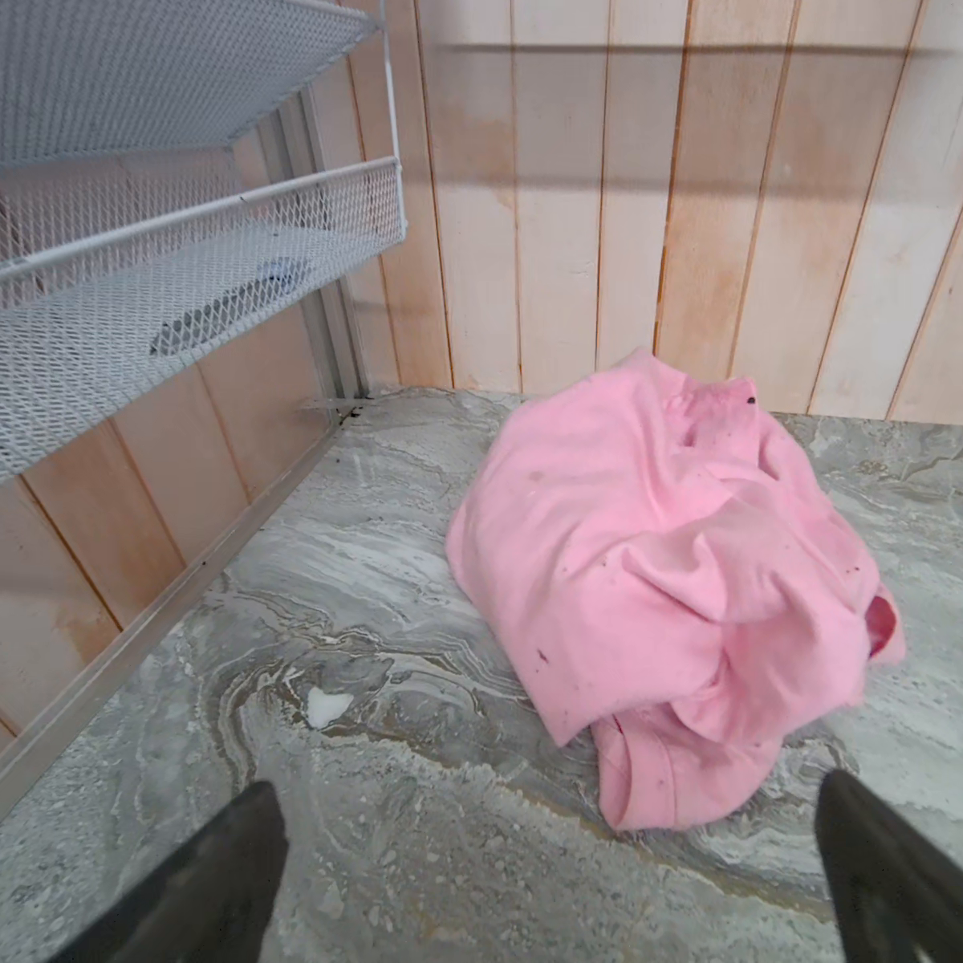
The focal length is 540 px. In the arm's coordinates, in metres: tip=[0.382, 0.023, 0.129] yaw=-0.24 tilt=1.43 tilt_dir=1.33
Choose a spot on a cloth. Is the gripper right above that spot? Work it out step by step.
Cloth: pixel (660, 584)
Where the gripper would land: below the picture
Gap right in the picture ≈ 0.046 m
Gap up in the picture ≈ 0.107 m
Picture right, in the arm's axes = (cos(yaw), sin(yaw)) = (cos(-0.24), sin(-0.24)) = (0.971, -0.238)
Picture up, in the arm's axes = (-sin(yaw), cos(yaw)) = (0.238, 0.971)
Move = gap right * picture right + gap up * picture up = 0.046 * (0.971, -0.238) + 0.107 * (0.238, 0.971) = (0.070, 0.093) m
Goal = tip + move = (0.382, 0.023) + (0.070, 0.093) = (0.452, 0.116) m
Distance to move = sqrt(0.070^2 + 0.093^2) = 0.116 m
Lined up (within 0.02 m)? 0.116 >= 0.02, so no
